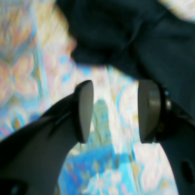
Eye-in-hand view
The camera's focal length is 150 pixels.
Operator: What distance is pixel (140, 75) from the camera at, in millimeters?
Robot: That's 235 mm.
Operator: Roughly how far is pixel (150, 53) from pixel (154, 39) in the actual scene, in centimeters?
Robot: That's roughly 3.1 cm.
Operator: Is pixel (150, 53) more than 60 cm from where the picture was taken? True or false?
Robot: false
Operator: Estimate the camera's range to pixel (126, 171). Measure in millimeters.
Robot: It's 204 mm away.
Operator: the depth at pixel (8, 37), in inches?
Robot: 10.0 in from the camera.
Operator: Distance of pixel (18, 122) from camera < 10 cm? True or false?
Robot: false
